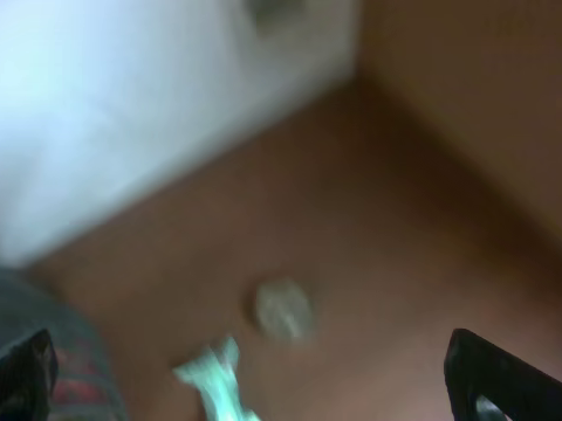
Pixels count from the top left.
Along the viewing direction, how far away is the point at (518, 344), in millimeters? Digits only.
502

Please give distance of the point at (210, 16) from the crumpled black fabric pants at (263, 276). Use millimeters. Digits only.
not in the image

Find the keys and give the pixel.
keys not found

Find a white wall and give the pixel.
(57, 105)

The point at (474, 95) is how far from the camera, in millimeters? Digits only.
539

